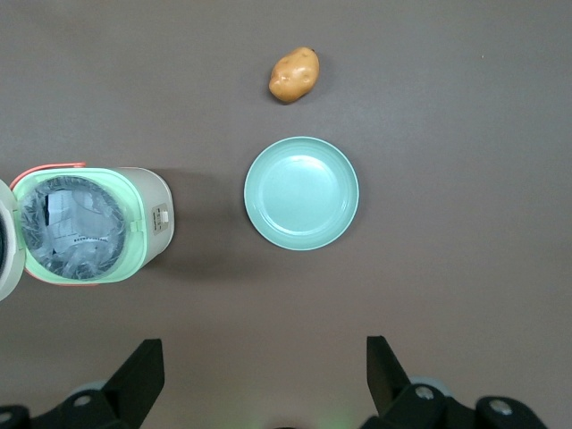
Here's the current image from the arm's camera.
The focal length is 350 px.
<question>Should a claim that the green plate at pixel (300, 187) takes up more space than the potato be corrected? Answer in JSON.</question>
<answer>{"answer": "no"}</answer>
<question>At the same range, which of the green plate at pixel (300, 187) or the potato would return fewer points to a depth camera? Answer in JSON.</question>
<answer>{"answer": "the potato"}</answer>
